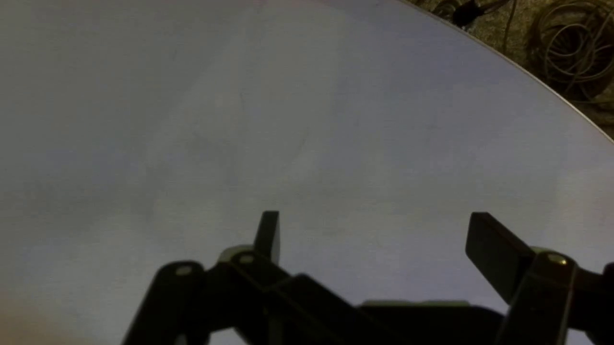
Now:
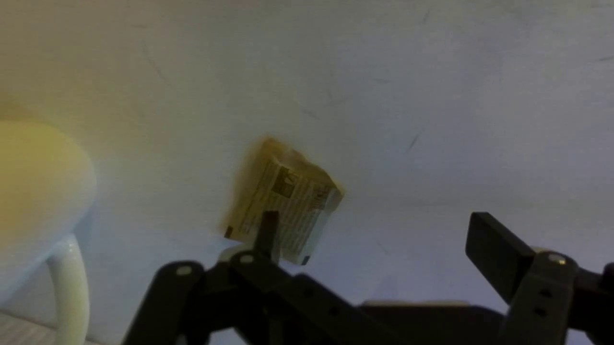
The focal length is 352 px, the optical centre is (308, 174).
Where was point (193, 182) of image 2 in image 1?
out of view
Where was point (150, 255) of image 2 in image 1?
out of view
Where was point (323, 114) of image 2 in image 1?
out of view
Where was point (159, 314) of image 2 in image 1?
on the gripper
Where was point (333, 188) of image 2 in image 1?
out of view
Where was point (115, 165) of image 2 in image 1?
out of view
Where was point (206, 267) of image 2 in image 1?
on the gripper
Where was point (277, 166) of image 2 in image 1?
out of view
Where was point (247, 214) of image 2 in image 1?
out of view
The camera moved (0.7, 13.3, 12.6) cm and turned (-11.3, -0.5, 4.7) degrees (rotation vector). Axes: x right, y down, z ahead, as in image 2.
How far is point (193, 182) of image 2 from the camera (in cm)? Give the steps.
Match in image 1: out of view, so can't triangulate
Estimated depth ≈ 19.0 cm
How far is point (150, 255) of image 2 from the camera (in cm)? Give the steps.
Match in image 1: out of view, so can't triangulate
Estimated depth ≈ 20.3 cm
